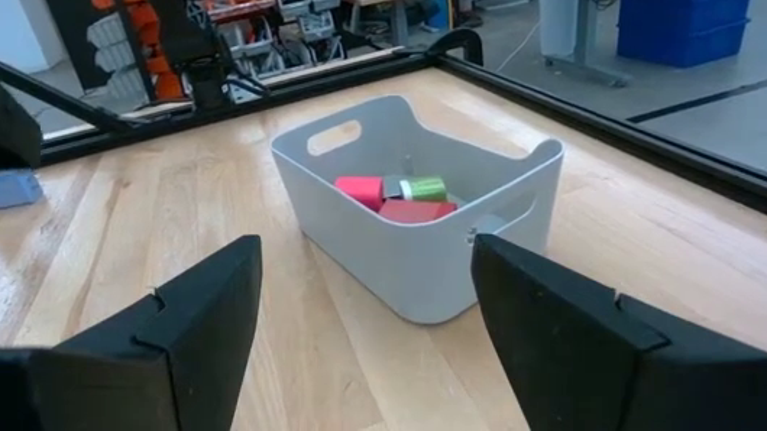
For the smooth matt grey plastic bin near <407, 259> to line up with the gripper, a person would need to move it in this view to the left.
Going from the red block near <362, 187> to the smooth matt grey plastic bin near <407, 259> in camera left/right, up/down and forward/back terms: 13 millimetres to the right, 36 millimetres down and 132 millimetres back.
